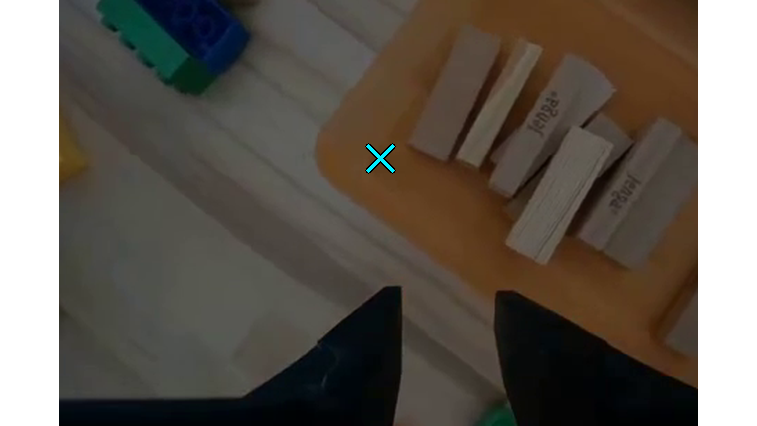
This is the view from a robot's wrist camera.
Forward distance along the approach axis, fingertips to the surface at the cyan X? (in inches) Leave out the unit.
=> 6.9
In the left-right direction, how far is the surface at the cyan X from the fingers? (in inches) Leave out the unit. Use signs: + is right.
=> -1.1
